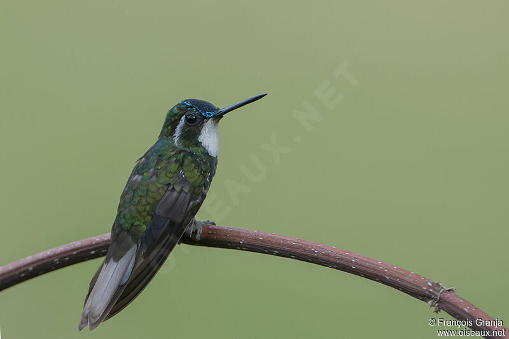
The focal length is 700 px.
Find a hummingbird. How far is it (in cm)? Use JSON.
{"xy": [158, 206], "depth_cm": 24.1}
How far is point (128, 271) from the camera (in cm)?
22.5
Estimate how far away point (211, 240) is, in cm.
22.2
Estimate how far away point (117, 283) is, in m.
0.22
